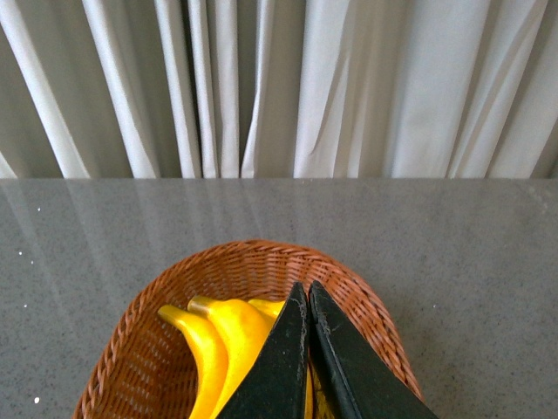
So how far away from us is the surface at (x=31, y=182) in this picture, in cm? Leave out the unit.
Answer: 65.0
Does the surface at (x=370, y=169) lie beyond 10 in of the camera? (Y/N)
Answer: Y
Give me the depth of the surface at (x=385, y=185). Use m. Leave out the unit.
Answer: 0.634
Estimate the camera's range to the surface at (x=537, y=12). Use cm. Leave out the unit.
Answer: 47.1
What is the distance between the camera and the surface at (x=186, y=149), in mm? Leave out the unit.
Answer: 632
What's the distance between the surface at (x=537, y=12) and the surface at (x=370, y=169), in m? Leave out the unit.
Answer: 0.323
